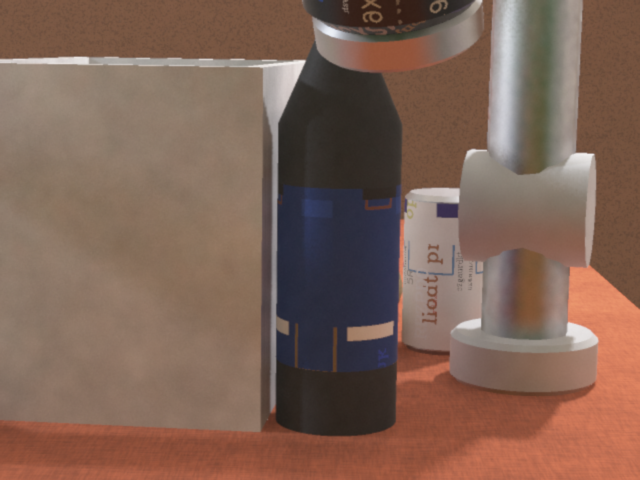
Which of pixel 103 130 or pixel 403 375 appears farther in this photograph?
pixel 403 375

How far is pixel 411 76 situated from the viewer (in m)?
3.31

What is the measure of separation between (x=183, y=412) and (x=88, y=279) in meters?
0.10

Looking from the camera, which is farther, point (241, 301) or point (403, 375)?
point (403, 375)

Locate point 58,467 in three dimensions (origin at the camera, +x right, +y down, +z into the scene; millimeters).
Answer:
(-145, 126, 739)

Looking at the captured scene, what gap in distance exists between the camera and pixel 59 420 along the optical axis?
2.707 feet

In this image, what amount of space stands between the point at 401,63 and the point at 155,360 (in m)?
0.38

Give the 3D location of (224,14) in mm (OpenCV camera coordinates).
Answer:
(-237, -559, 3311)

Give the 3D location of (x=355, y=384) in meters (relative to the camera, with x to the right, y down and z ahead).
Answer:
(0.021, 0.087, 0.802)

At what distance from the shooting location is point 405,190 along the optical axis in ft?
11.01

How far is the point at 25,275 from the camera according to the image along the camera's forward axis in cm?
81.4

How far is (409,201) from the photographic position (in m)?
1.02

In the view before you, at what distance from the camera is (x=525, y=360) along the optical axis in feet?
2.94

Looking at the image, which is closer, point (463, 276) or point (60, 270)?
point (60, 270)

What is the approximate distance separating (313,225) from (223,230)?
0.178 feet

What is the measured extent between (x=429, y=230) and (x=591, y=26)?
2.40m

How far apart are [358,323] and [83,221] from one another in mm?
177

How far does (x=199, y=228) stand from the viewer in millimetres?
798

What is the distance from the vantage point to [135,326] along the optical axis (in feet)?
2.66

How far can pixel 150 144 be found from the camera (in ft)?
2.60

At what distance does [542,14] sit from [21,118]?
348 millimetres
